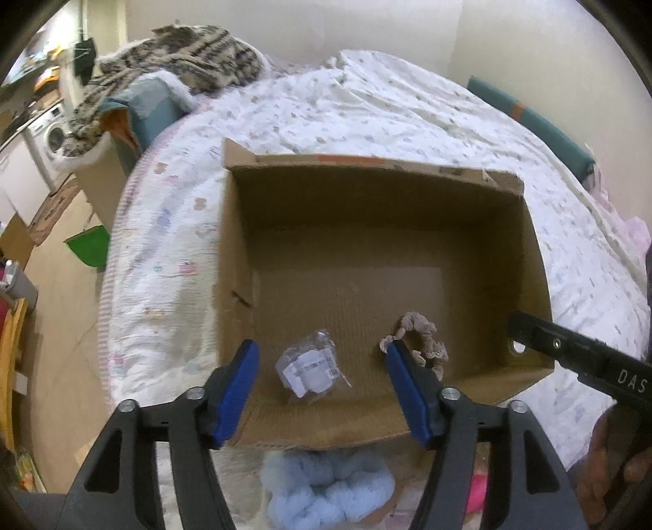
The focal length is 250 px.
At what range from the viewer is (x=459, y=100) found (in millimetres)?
798

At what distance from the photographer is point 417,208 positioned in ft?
0.735

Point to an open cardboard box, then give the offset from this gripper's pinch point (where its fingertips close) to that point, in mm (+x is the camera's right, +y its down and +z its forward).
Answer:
(530, 249), offset (210, -63, 58)

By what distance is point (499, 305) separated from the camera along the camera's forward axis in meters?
0.238

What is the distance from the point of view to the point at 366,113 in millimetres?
629

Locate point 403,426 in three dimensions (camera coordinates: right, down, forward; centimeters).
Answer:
(5.2, 9.6, 13.6)

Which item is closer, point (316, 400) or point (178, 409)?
point (178, 409)

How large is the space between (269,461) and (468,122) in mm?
1147

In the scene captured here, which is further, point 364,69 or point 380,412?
point 364,69

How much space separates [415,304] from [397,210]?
0.327ft

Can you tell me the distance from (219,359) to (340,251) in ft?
0.553

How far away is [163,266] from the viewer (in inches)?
10.04

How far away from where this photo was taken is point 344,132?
54.0 centimetres

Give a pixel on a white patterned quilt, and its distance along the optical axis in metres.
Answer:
[367, 106], 0.654 metres

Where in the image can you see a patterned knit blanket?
(175, 57)

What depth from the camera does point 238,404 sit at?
0.084 m

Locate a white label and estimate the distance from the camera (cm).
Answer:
[311, 368], 21.3 cm

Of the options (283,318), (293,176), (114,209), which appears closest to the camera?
(293,176)

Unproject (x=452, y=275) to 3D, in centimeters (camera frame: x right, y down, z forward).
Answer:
(15.1, -0.2, 26.6)

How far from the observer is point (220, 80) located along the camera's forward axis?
500mm

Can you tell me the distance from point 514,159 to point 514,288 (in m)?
0.690
